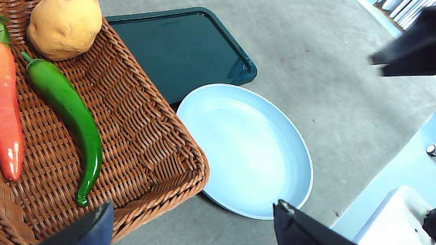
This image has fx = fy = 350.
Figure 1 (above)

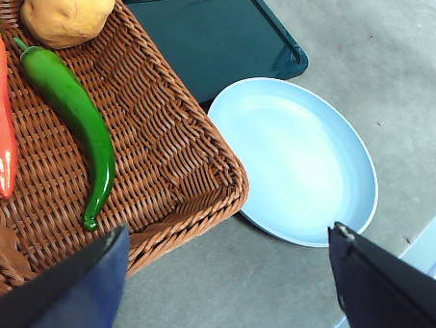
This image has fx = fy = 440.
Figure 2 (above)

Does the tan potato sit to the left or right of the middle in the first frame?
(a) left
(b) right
(a)
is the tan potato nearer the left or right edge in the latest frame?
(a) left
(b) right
(a)
